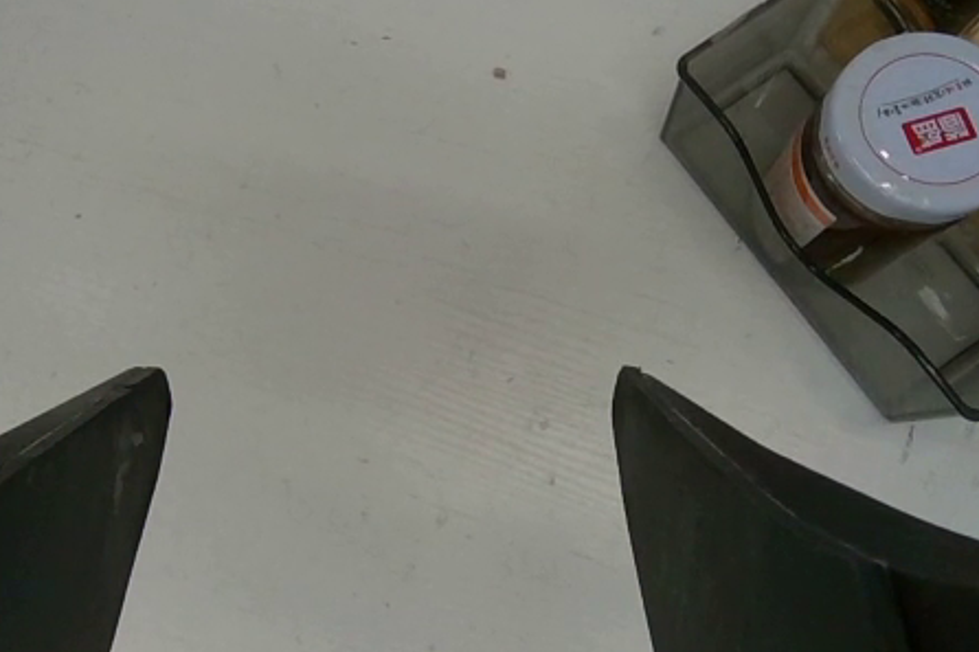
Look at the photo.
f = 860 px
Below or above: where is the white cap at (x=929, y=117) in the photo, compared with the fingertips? The white cap at (x=929, y=117) appears above the fingertips in the photo.
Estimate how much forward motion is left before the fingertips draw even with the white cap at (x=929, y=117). Only counting the approach direction, the white cap at (x=929, y=117) is forward of the fingertip plane by 13.1 centimeters.
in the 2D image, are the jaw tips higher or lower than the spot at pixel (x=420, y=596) In the 2D image, the jaw tips appear higher than the spot at pixel (x=420, y=596).
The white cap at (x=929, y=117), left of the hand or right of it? Horizontally, the white cap at (x=929, y=117) is offset from the gripper to the right.
